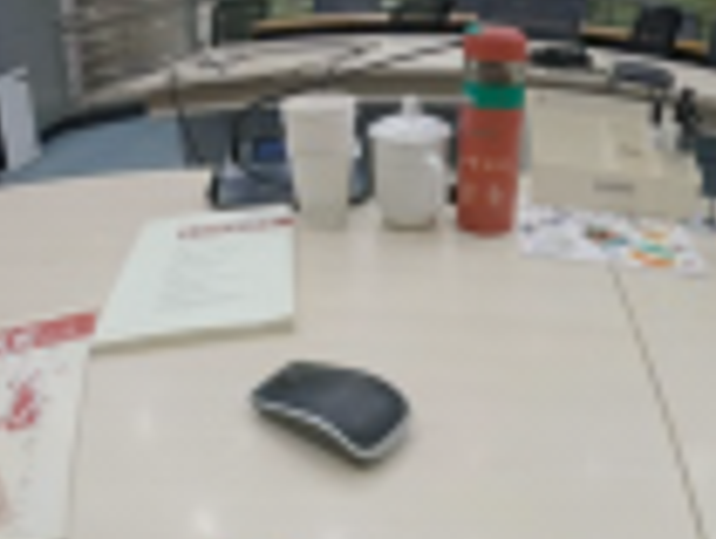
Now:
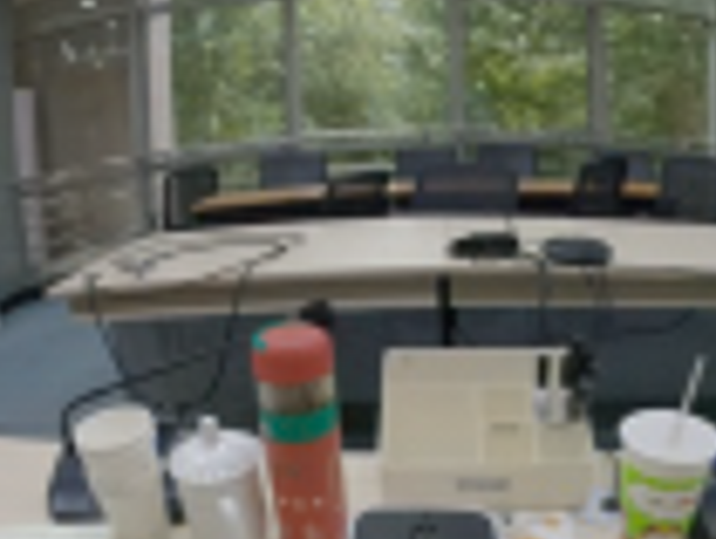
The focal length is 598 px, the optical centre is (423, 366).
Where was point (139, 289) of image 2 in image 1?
[224, 82]
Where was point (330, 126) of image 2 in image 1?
out of view
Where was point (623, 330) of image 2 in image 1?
hidden
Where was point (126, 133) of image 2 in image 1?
out of view
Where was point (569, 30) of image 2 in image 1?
out of view
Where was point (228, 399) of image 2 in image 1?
hidden
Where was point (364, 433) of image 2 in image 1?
hidden
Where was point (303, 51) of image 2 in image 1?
out of view
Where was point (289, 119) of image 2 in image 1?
out of view
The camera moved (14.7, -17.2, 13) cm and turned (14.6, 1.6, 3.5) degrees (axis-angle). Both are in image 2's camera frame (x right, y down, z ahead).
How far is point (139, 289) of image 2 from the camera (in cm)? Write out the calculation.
Same point in image 1: (224, 82)
Lens distortion: too large to triangulate
Depth ≈ 166.2 cm
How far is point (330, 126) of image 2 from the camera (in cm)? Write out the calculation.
Same point in image 1: out of view, so can't triangulate
Depth ≈ 501.3 cm
